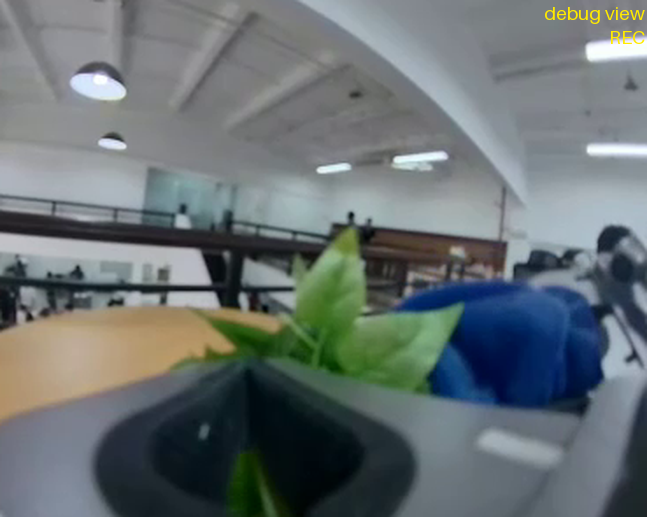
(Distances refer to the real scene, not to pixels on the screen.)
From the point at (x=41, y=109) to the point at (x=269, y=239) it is 6.47 m.
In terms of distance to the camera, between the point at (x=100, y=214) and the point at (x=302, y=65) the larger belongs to the point at (x=100, y=214).
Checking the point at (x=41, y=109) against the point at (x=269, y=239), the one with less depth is the point at (x=269, y=239).
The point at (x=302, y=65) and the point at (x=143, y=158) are 4.14 m apart.
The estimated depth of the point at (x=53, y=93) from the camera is 2.74 m.
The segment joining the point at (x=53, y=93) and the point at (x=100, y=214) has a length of 2.85 m.
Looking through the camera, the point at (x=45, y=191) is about 3.42 m away.
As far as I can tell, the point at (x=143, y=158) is 4.81 m from the camera.
